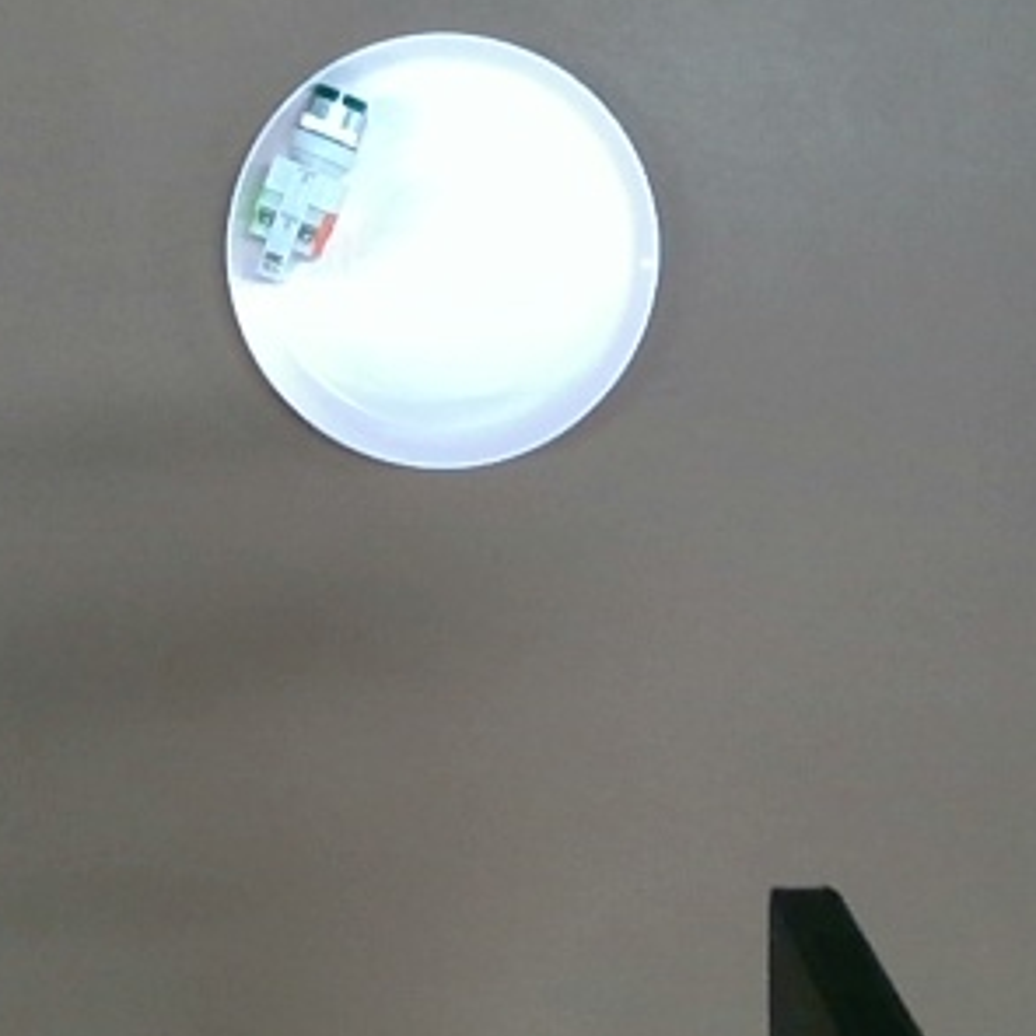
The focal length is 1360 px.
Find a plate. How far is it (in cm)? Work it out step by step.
Position in the image: (470, 313)
Edge pixels: (225, 252), (656, 252)
Span in the image = 656 - 225 = 431 px
Real span ≈ 18.5 cm
Distance from the camera = focal length × real span / span in the image = 1360 × 18.5 / 431 = 58.4 cm
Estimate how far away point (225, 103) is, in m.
0.586
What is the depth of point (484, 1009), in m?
0.645
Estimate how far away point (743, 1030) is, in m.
0.647
